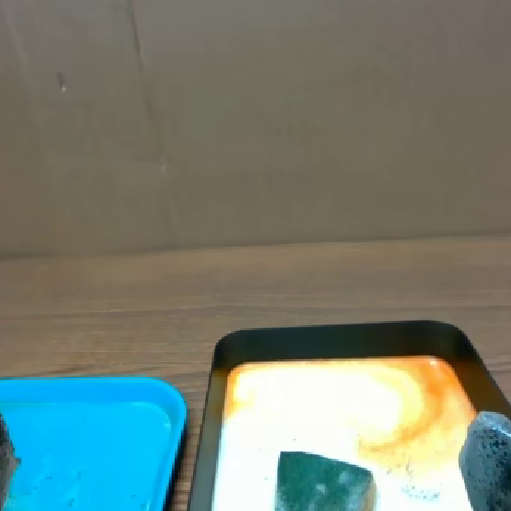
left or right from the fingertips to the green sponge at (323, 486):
right
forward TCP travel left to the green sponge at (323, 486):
112 mm
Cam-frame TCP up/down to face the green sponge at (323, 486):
down
